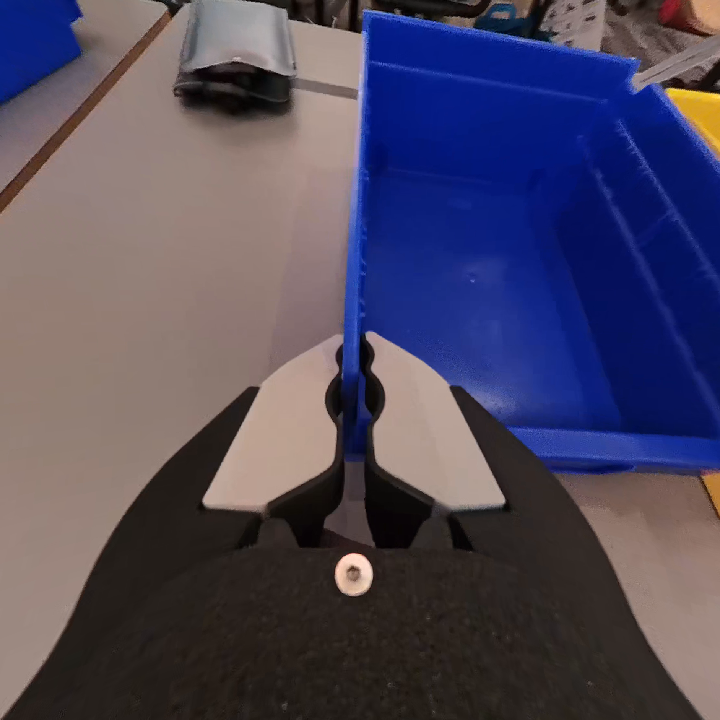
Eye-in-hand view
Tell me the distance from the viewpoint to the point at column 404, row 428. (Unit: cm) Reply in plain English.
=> Maybe 8.1 centimeters.
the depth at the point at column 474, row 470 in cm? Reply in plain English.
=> The point at column 474, row 470 sits about 7.0 centimeters away.
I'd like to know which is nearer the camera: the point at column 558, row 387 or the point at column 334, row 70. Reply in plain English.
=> I'd say the point at column 558, row 387.
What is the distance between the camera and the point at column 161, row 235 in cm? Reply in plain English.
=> 23.8 centimeters from the camera.
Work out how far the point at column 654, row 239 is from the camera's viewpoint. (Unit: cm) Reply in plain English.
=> 20.3 centimeters or so.
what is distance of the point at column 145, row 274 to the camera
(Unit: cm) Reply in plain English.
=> Approximately 22.0 centimeters.
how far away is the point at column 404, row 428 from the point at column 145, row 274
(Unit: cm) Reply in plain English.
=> About 23.1 centimeters.
